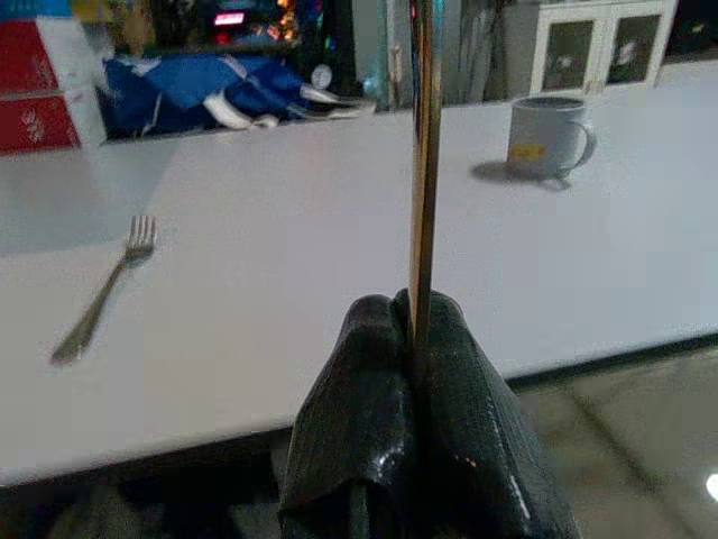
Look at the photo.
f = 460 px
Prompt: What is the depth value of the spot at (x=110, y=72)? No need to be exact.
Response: 0.87 meters

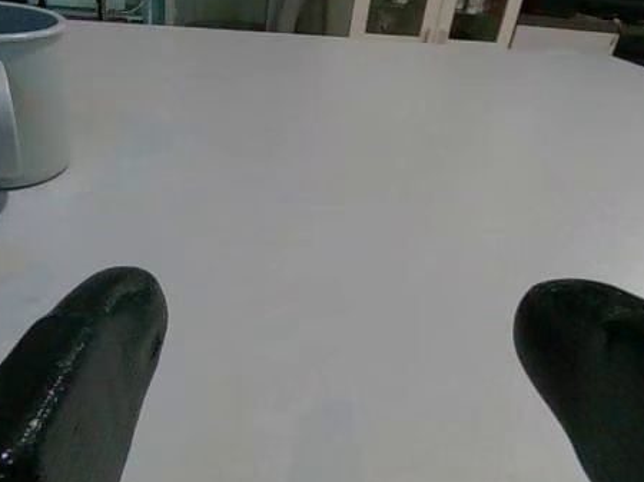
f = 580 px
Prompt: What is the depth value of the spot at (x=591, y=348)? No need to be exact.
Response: 0.08 meters

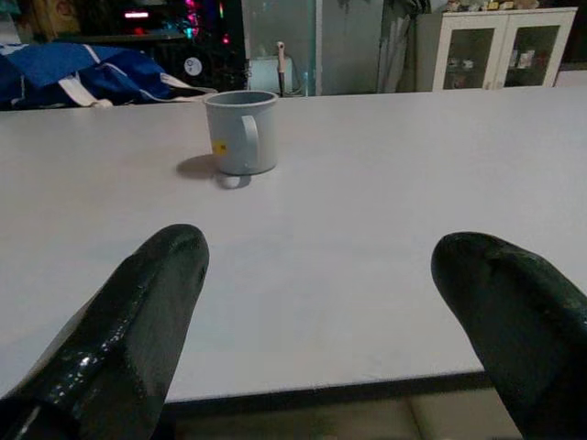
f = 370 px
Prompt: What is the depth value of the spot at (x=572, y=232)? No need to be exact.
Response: 0.29 meters

